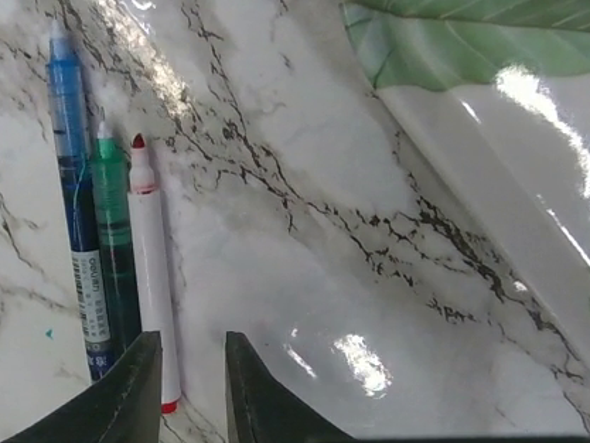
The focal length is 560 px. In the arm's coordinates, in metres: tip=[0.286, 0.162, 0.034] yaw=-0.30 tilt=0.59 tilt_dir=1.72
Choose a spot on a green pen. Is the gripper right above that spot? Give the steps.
Green pen: at (109, 166)
Where the gripper would land: (215, 314)
Gap right in the picture ≈ -0.027 m
Gap up in the picture ≈ 0.044 m
Picture right, in the arm's axes = (cos(yaw), sin(yaw)) = (cos(-0.30), sin(-0.30)) = (0.955, -0.296)
Picture up, in the arm's axes = (-sin(yaw), cos(yaw)) = (0.296, 0.955)
Move = gap right · picture right + gap up · picture up = -0.027 · (0.955, -0.296) + 0.044 · (0.296, 0.955) = (-0.013, 0.050) m
Target = tip + move = (0.286, 0.162) + (-0.013, 0.050) = (0.273, 0.212) m
Distance to move = √((-0.013)² + 0.050²) = 0.052 m
Lined up (within 0.02 m)? 0.052 ≥ 0.02, so no
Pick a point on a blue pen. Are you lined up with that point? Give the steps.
Blue pen: at (65, 81)
Where the gripper would land: (215, 314)
Gap right in the picture ≈ -0.038 m
Gap up in the picture ≈ 0.067 m
Picture right, in the arm's axes = (cos(yaw), sin(yaw)) = (cos(-0.30), sin(-0.30)) = (0.955, -0.296)
Picture up, in the arm's axes = (-sin(yaw), cos(yaw)) = (0.296, 0.955)
Move = gap right · picture right + gap up · picture up = -0.038 · (0.955, -0.296) + 0.067 · (0.296, 0.955) = (-0.016, 0.075) m
Target = tip + move = (0.286, 0.162) + (-0.016, 0.075) = (0.270, 0.237) m
Distance to move = √((-0.016)² + 0.075²) = 0.077 m
Lined up (within 0.02 m)? 0.077 ≥ 0.02, so no
